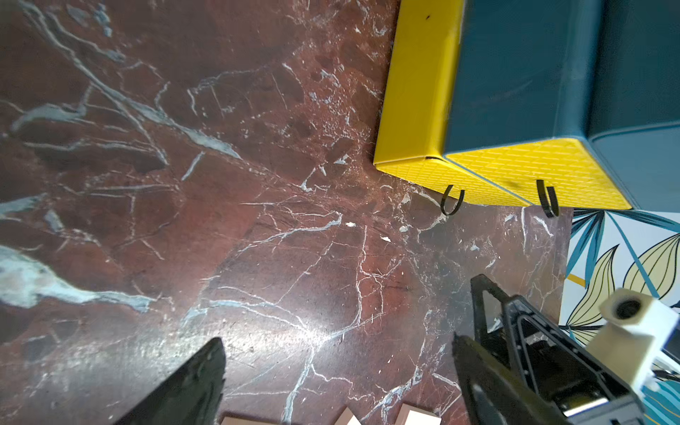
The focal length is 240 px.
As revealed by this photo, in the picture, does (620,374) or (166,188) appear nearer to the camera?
(166,188)

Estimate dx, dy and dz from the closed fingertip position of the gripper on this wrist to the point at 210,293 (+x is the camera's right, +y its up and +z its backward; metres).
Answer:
(-0.090, -0.003, -0.071)

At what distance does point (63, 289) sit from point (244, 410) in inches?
5.54

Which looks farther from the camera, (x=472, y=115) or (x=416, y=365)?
(x=416, y=365)

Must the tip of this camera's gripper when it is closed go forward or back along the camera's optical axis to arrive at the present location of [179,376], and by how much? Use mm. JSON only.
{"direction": "back", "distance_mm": 23}

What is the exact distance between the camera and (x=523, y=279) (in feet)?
1.516

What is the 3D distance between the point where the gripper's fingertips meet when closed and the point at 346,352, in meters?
0.161

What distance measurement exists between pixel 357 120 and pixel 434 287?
8.53 inches

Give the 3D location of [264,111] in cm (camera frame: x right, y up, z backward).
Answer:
(-5.6, 7.1, -17.8)

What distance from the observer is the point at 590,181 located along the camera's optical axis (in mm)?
158

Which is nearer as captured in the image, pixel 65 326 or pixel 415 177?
pixel 65 326

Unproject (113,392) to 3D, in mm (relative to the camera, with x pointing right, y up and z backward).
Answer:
(-135, -101, -141)

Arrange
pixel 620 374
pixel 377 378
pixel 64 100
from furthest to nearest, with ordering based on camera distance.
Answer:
1. pixel 377 378
2. pixel 620 374
3. pixel 64 100

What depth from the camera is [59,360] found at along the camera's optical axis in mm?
128

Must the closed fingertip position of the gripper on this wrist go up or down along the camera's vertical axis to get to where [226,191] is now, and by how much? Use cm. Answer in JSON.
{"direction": "up", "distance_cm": 6.4}

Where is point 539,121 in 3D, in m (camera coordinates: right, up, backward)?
(0.100, 0.042, -0.118)

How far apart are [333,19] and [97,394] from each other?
0.296m

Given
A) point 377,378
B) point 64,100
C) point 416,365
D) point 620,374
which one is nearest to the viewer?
point 64,100

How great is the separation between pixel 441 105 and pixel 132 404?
273mm

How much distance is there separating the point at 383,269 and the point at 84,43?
0.869ft

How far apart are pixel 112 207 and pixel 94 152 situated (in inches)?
1.14

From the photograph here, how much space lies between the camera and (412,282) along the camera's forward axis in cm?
28.2

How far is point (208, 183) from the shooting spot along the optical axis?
161 millimetres

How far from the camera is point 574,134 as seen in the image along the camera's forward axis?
0.109 metres

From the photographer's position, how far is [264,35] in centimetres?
17.5

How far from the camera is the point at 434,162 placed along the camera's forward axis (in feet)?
0.584

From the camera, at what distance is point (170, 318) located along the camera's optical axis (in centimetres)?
15.4
